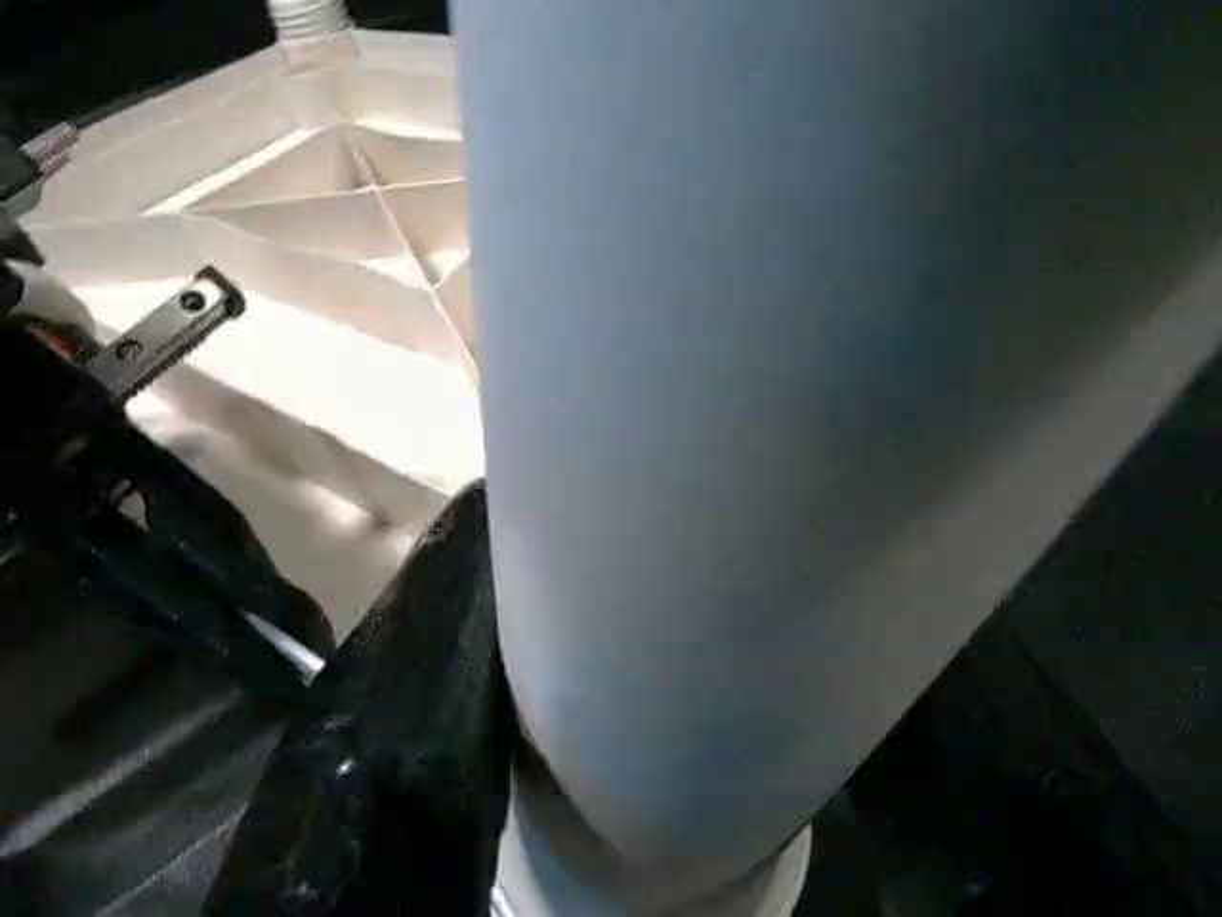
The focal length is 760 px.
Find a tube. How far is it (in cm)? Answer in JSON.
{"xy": [846, 277], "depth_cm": 4.0}
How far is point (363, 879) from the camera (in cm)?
5.4
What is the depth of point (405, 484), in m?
0.249
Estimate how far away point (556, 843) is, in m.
0.086
